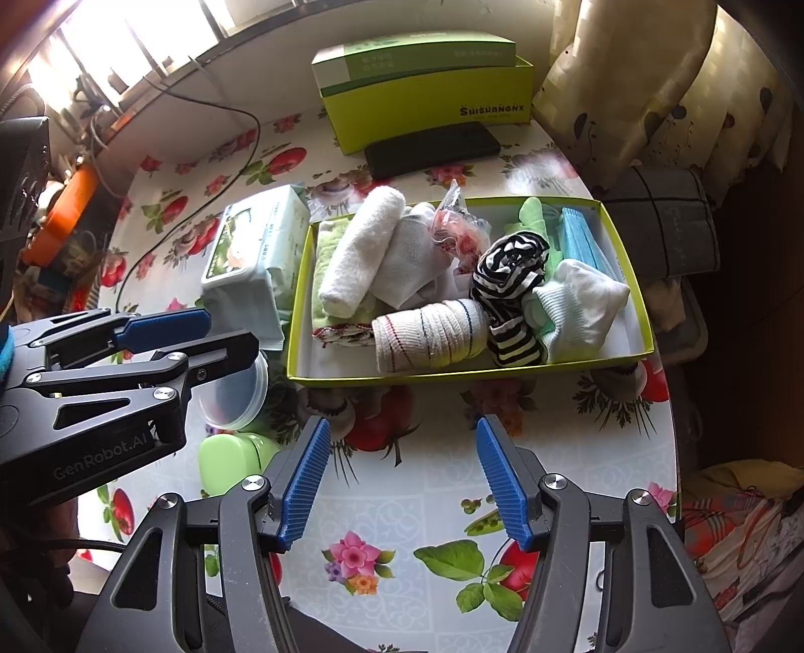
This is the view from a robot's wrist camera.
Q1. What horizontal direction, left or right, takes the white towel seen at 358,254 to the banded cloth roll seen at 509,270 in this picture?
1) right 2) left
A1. 1) right

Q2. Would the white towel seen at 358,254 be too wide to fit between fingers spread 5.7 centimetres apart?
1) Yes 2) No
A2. 2) No

